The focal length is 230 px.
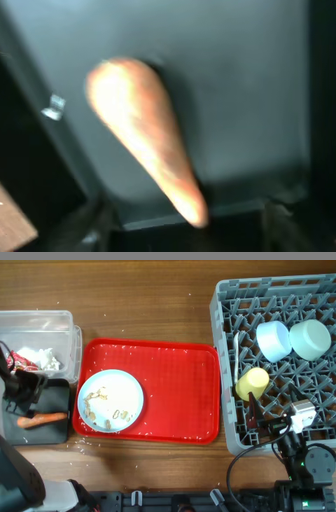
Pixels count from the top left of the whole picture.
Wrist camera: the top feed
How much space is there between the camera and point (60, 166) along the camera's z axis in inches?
6.03

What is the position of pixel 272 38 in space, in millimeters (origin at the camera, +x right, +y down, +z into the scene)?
(56, -47, 117)

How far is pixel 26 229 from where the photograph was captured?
20.4 cm

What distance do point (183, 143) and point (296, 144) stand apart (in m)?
0.08

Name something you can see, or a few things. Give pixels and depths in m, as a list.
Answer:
- black tray (242, 92): 0.132 m

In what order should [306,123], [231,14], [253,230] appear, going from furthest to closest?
[253,230] → [306,123] → [231,14]

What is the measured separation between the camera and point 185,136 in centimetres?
14.7

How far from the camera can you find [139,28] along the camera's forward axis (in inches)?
4.71

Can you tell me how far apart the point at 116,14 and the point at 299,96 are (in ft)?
0.37

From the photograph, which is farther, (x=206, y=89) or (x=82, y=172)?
(x=82, y=172)

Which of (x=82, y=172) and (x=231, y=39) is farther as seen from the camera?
(x=82, y=172)

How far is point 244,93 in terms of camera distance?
0.433 ft

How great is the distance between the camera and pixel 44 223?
137 mm

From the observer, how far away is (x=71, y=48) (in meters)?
0.13

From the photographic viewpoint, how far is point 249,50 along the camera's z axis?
0.12m

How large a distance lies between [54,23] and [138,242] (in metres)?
0.15

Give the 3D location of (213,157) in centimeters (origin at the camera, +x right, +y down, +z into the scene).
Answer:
(3.1, 2.1, 15.3)

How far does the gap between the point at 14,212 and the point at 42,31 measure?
0.15m
